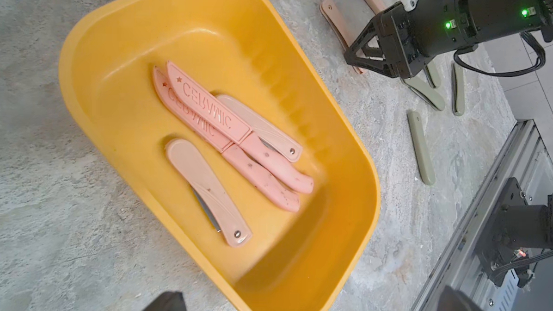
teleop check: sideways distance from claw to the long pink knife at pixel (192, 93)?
3.9 inches left
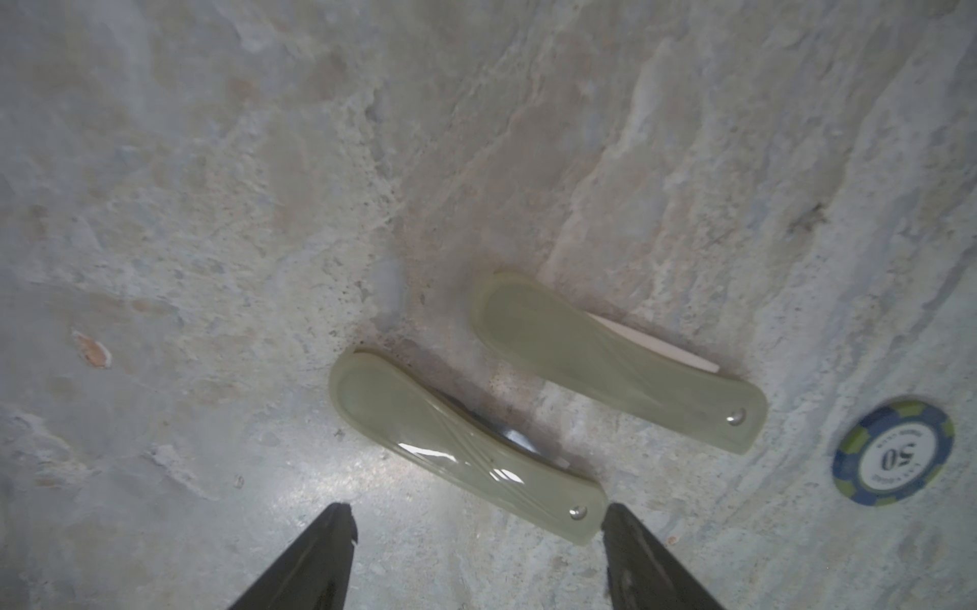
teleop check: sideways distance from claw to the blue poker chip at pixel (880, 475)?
5.9 inches right
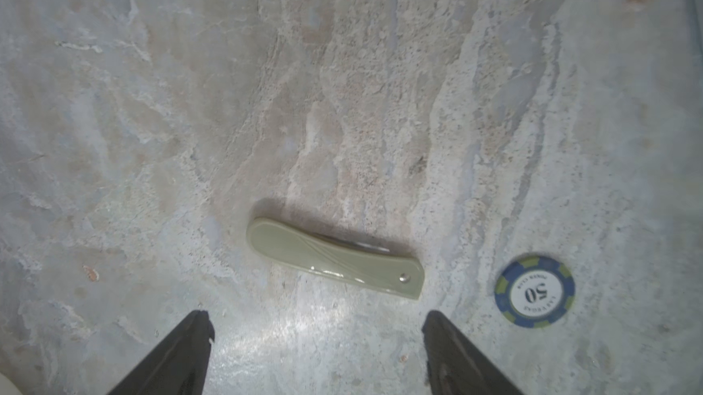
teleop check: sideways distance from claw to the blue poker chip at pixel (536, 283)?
4.8 inches right
